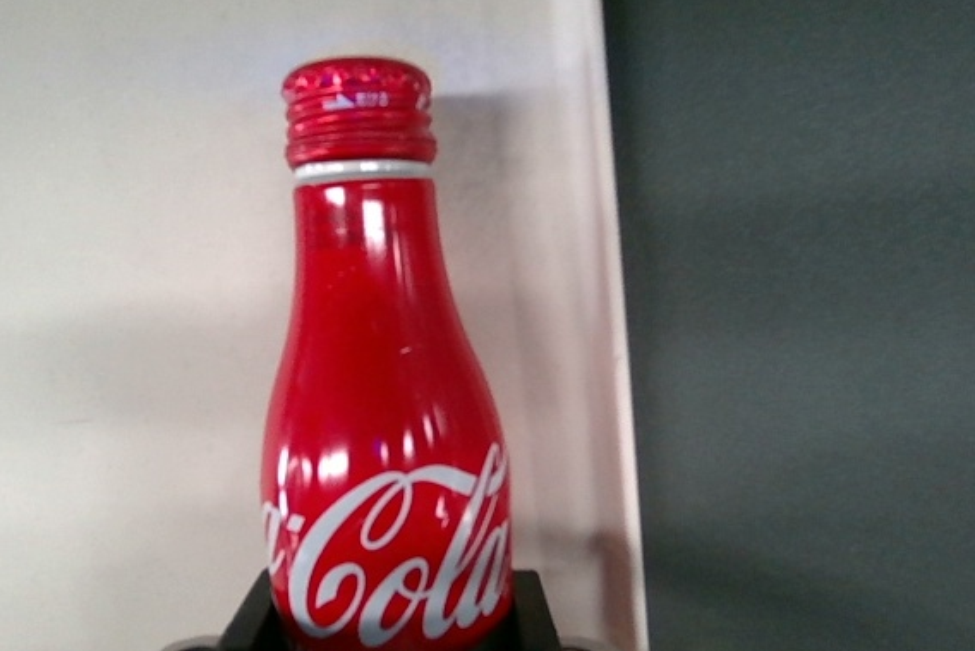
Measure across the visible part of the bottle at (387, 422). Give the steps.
Real size ≈ 4.4 cm
Opposite edges: (265, 428), (498, 417)
Apparent size = sqrt((498 - 265)^2 + (428 - 417)^2) = 233 px
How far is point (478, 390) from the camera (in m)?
0.123
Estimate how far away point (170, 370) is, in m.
0.173
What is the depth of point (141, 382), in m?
0.175
